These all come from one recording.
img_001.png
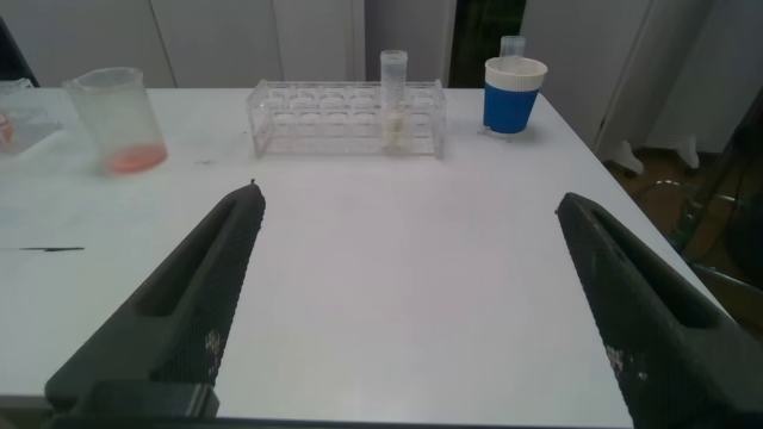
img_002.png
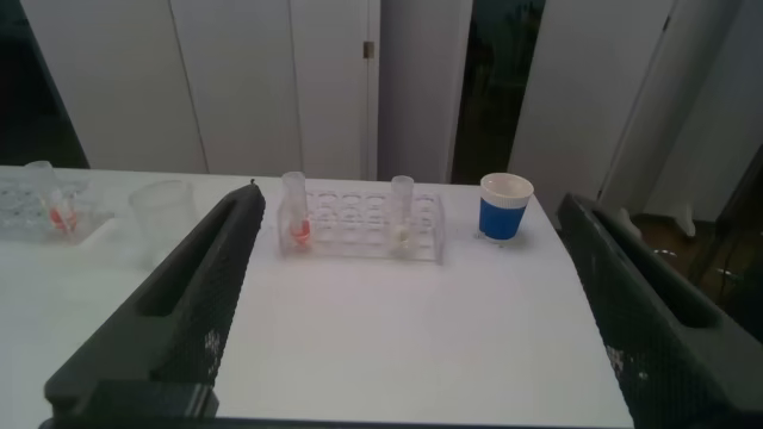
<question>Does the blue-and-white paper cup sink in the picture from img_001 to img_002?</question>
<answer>yes</answer>
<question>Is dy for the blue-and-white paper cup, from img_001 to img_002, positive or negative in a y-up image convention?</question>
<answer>negative</answer>
